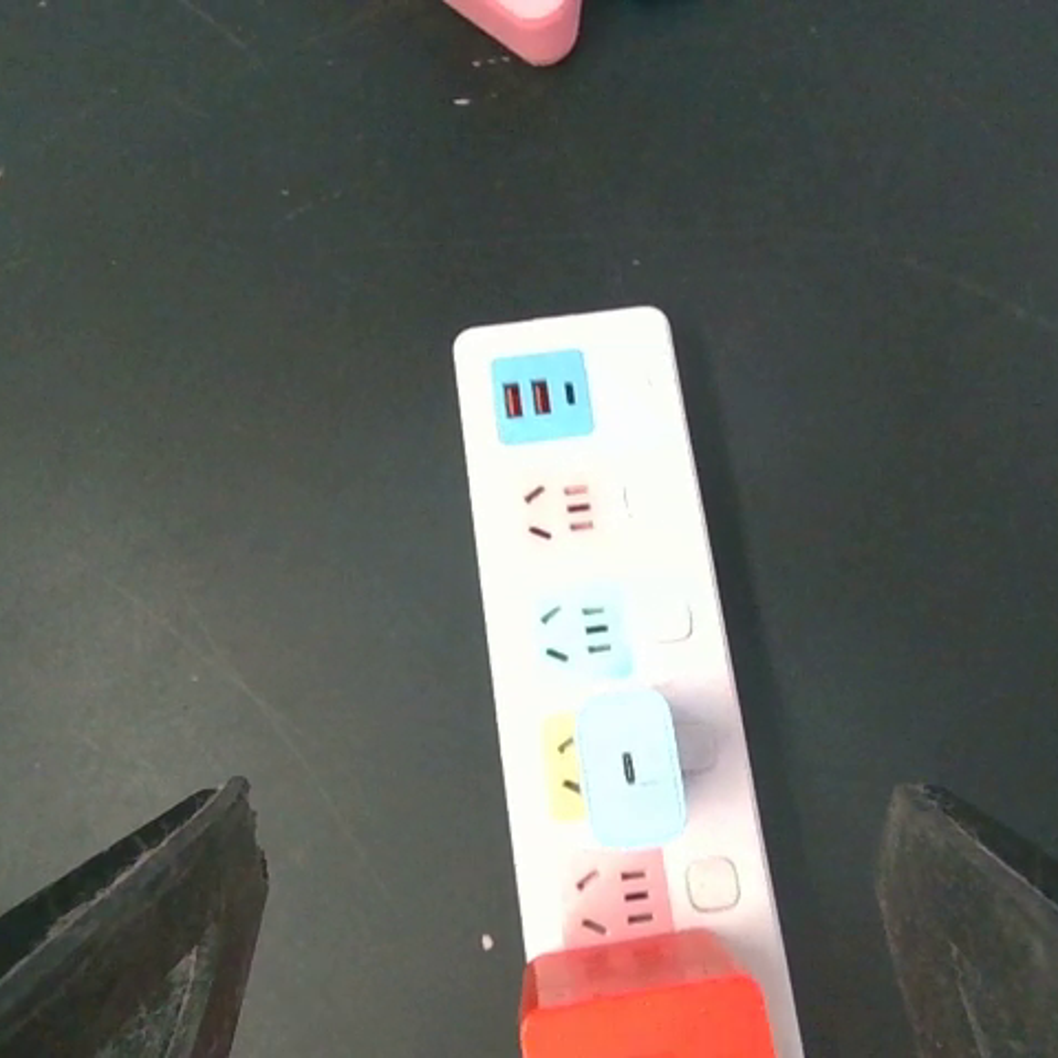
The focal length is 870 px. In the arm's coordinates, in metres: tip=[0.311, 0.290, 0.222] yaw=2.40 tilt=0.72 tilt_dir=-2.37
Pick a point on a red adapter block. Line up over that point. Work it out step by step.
Red adapter block: pixel (673, 997)
Going straight down, the gripper lands at: (547, 788)
Offset right in the picture ≈ 0.029 m
Offset up in the picture ≈ -0.047 m
Picture right, in the arm's axes = (cos(yaw), sin(yaw)) = (cos(2.40), sin(2.40)) = (-0.737, 0.675)
Picture up, in the arm's axes = (-sin(yaw), cos(yaw)) = (-0.675, -0.737)
Move = offset right × picture right + offset up × picture up = 0.029 × (-0.737, 0.675) + (-0.047) × (-0.675, -0.737) = (0.010, 0.054) m
Goal = tip + move = (0.311, 0.290) + (0.010, 0.054) = (0.321, 0.344) m
Length of the move = √(0.010² + 0.054²) = 0.055 m
Lined up before the move (within 0.02 m)? 0.055 ≥ 0.02, so no
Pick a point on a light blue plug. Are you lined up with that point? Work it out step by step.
Light blue plug: pixel (633, 783)
Going straight down, the gripper lands at: (547, 788)
Offset right in the picture ≈ 0.023 m
Offset up in the picture ≈ 0.002 m
Picture right, in the arm's axes = (cos(yaw), sin(yaw)) = (cos(2.40), sin(2.40)) = (-0.737, 0.675)
Picture up, in the arm's axes = (-sin(yaw), cos(yaw)) = (-0.675, -0.737)
Move = offset right × picture right + offset up × picture up = 0.023 × (-0.737, 0.675) + 0.002 × (-0.675, -0.737) = (-0.018, 0.014) m
Goal = tip + move = (0.311, 0.290) + (-0.018, 0.014) = (0.293, 0.304) m
Length of the move = √((-0.018)² + 0.014²) = 0.023 m
Lined up (within 0.02 m)? 0.023 ≥ 0.02, so no
